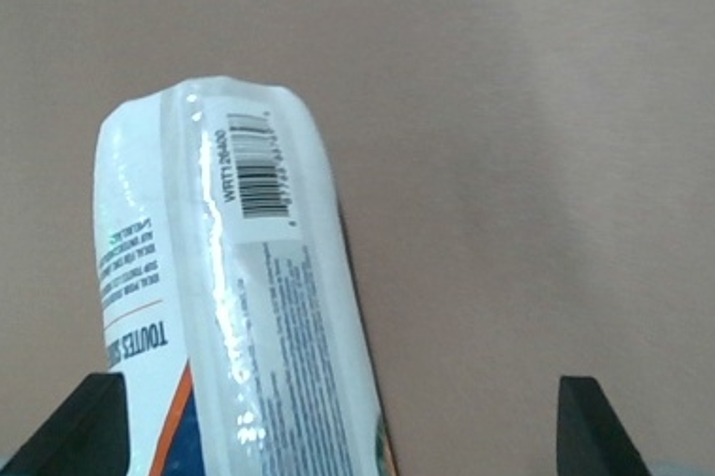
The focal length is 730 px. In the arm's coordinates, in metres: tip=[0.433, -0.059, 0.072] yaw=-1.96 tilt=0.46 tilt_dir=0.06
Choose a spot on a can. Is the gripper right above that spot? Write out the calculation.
Can: at (253, 363)
Where the gripper would land: (364, 415)
Offset right in the image ≈ -0.021 m
Offset up in the image ≈ 0.012 m
Image right, in the arm's axes = (cos(yaw), sin(yaw)) = (cos(-1.96), sin(-1.96)) = (-0.379, -0.925)
Image up, in the arm's axes = (-sin(yaw), cos(yaw)) = (0.925, -0.379)
Move = offset right * image right + offset up * image up = -0.021 * (-0.379, -0.925) + 0.012 * (0.925, -0.379) = (0.019, 0.015) m
Target = tip + move = (0.433, -0.059) + (0.019, 0.015) = (0.452, -0.044) m
Distance to move = sqrt(0.019^2 + 0.015^2) = 0.024 m
Lined up (within 0.02 m)? 0.024 >= 0.02, so no
